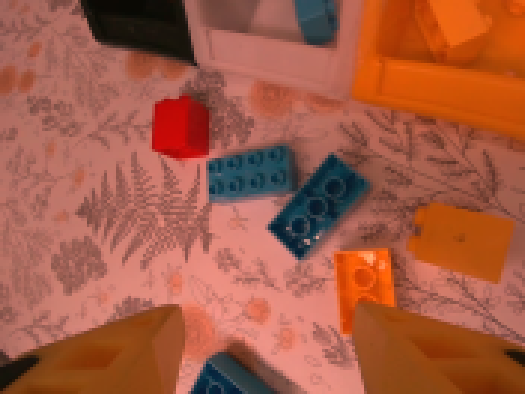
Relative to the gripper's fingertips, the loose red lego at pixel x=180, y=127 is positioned two inches to the left, one inch up and seven inches forward.
